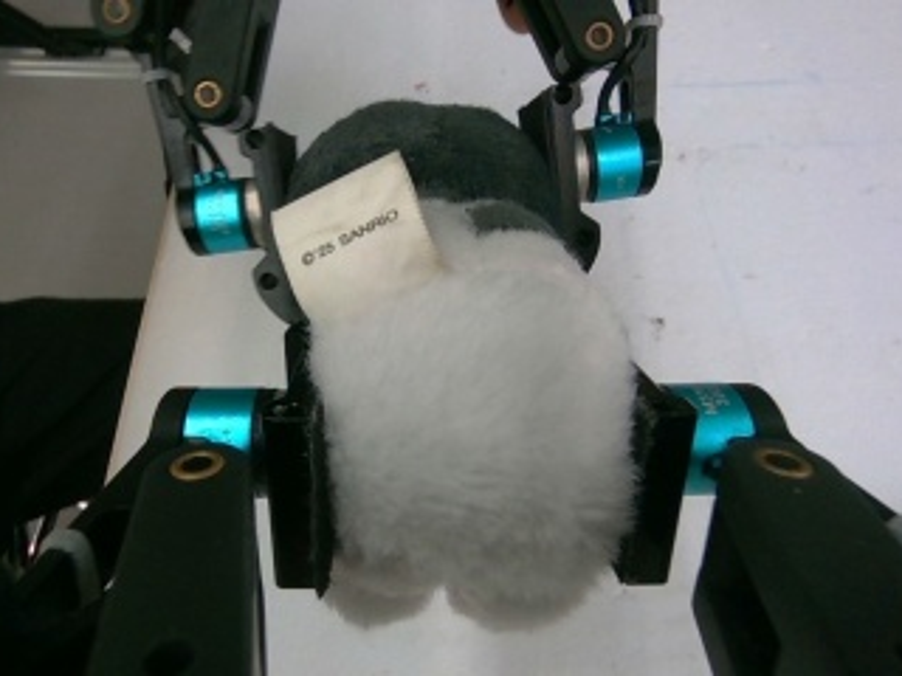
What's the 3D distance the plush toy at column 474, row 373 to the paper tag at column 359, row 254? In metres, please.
0.022 m
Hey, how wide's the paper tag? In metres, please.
0.019 m
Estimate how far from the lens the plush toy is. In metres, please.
0.070 m
